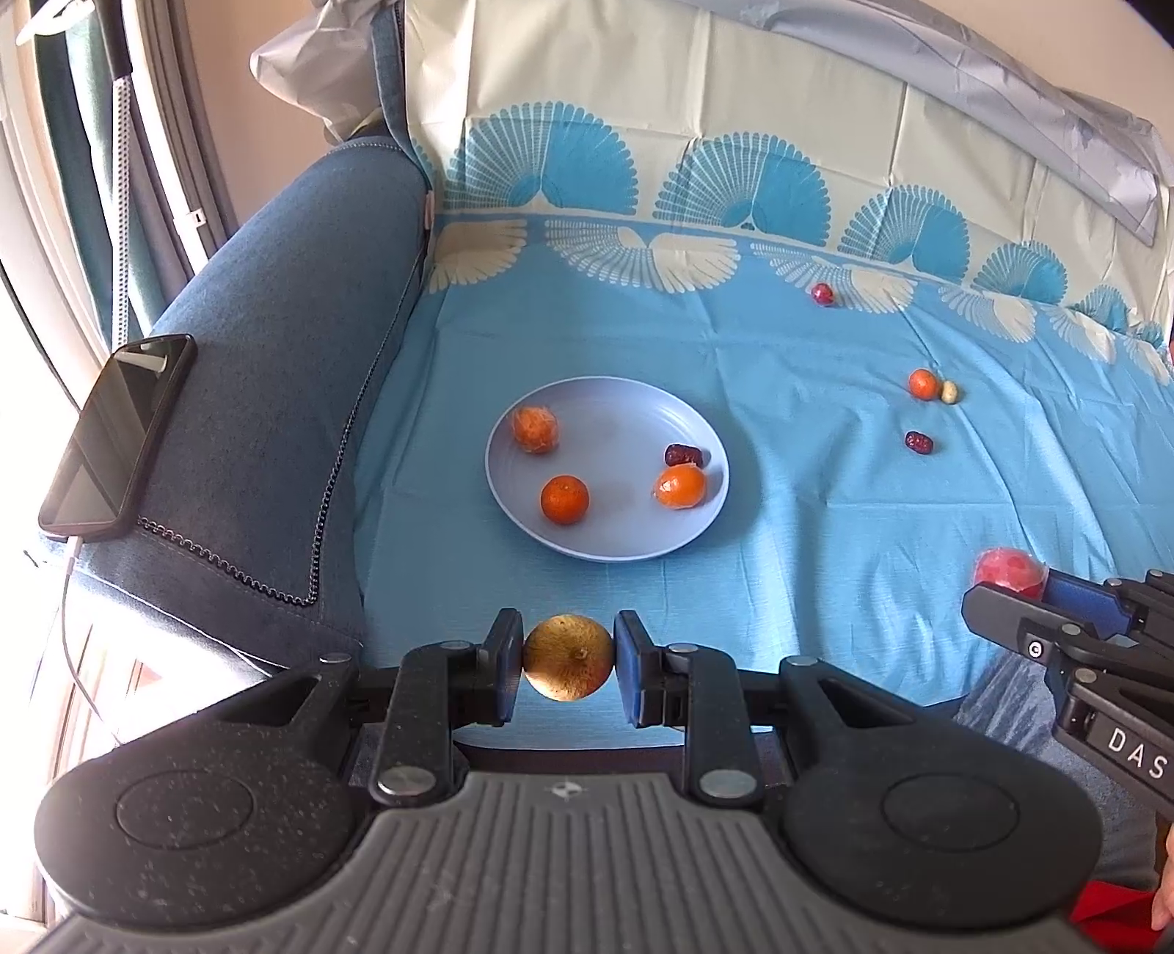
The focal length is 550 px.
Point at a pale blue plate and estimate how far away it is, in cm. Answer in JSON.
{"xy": [624, 412], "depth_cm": 49.6}
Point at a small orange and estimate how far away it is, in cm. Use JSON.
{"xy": [564, 500], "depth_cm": 41.0}
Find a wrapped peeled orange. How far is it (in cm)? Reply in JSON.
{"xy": [535, 428], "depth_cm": 44.9}
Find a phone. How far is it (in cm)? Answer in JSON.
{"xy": [117, 437], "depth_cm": 24.5}
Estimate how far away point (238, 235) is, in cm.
43.3
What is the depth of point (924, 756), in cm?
5.7
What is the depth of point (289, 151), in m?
0.775
